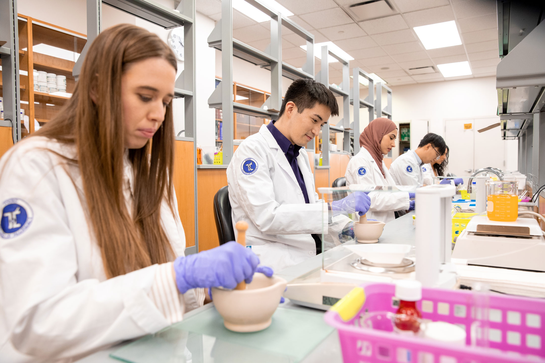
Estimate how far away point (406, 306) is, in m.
0.489
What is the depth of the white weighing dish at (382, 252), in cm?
82.2
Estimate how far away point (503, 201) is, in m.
1.347
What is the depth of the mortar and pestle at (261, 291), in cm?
63.2
